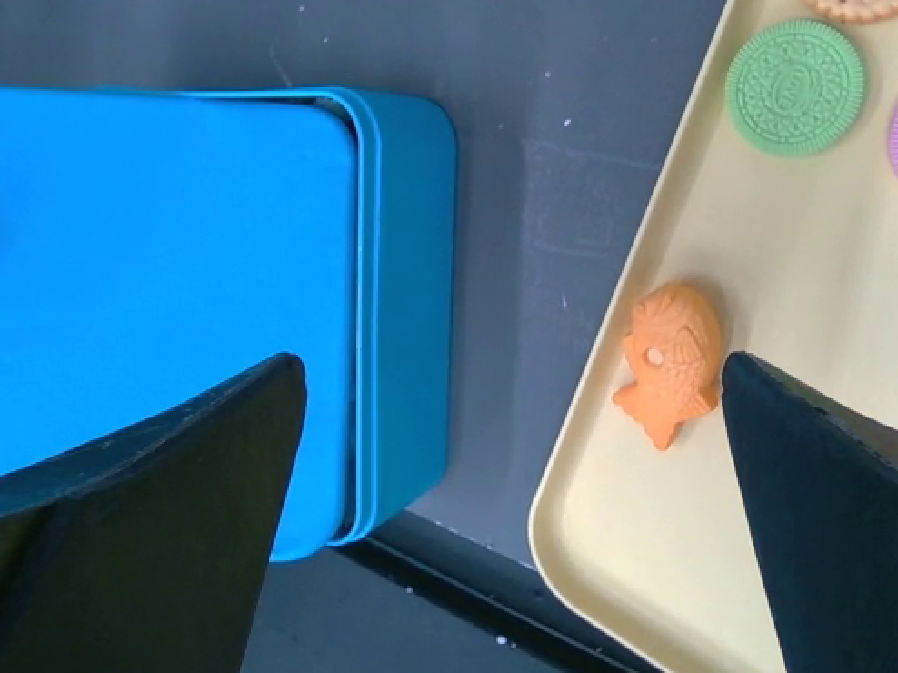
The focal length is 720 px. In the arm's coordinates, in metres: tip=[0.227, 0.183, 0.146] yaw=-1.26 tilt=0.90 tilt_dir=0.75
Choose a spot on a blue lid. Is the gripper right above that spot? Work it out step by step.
Blue lid: at (149, 242)
Going straight down, the gripper lands at: (668, 305)
Offset right in the image: about -0.199 m
Offset up in the image: about 0.018 m
Image right, in the arm's axes = (cos(yaw), sin(yaw)) = (cos(-1.26), sin(-1.26)) = (0.306, -0.952)
Image up, in the arm's axes = (-sin(yaw), cos(yaw)) = (0.952, 0.306)
Move = offset right * image right + offset up * image up = -0.199 * (0.306, -0.952) + 0.018 * (0.952, 0.306) = (-0.044, 0.195) m
New position = tip + move = (0.227, 0.183) + (-0.044, 0.195) = (0.183, 0.378) m
Distance to move = sqrt((-0.044)^2 + 0.195^2) = 0.200 m
Lined up (within 0.02 m)? 0.200 >= 0.02, so no
